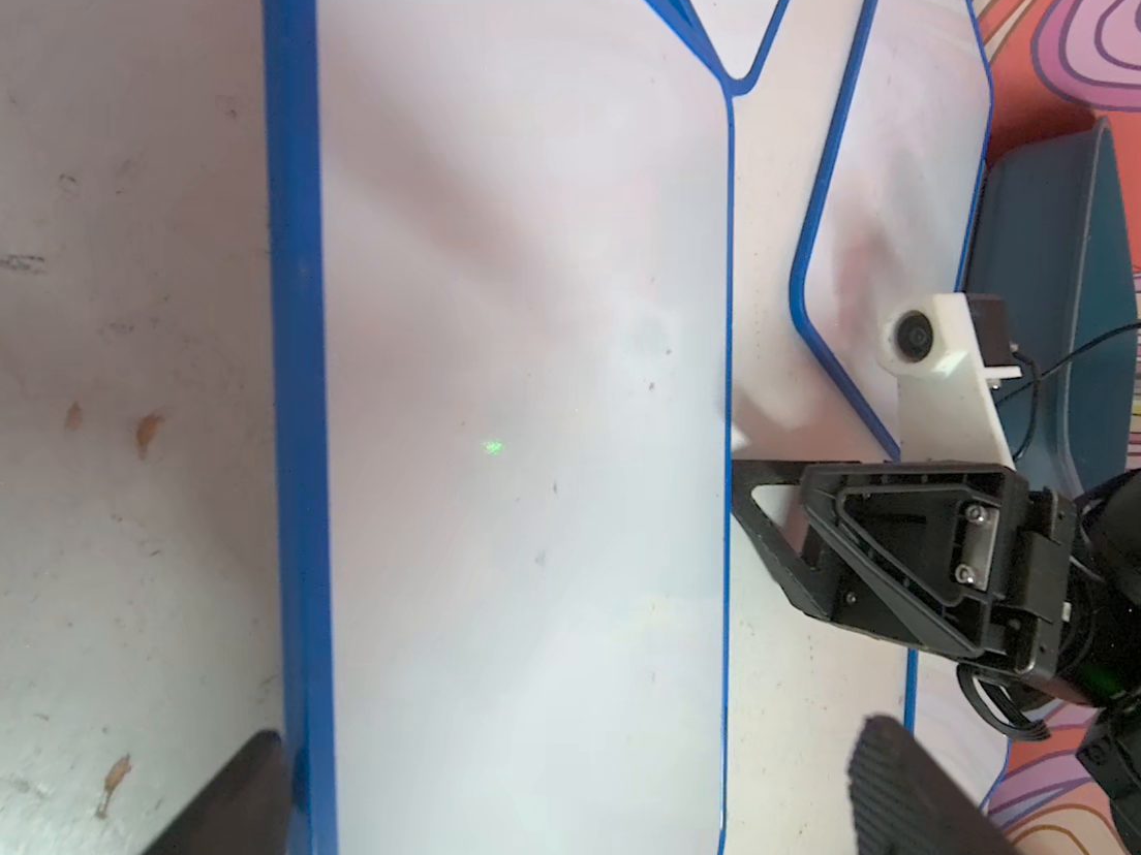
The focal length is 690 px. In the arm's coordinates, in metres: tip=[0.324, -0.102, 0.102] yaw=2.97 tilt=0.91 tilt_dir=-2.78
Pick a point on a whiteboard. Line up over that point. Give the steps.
Whiteboard: pixel (521, 416)
Going straight down, the gripper lands at: (264, 613)
Error right in the picture ≈ 0.076 m
Error up in the picture ≈ 0.036 m
Picture right, in the arm's axes = (cos(yaw), sin(yaw)) = (cos(2.97), sin(2.97)) = (-0.985, 0.171)
Picture up, in the arm's axes = (-sin(yaw), cos(yaw)) = (-0.171, -0.985)
Move = error right · picture right + error up · picture up = 0.076 · (-0.985, 0.171) + 0.036 · (-0.171, -0.985) = (-0.081, -0.022) m
Goal = tip + move = (0.324, -0.102) + (-0.081, -0.022) = (0.243, -0.124) m
Distance to move = √((-0.081)² + (-0.022)²) = 0.084 m
Already lined up (within 0.02 m)? 0.084 ≥ 0.02, so no
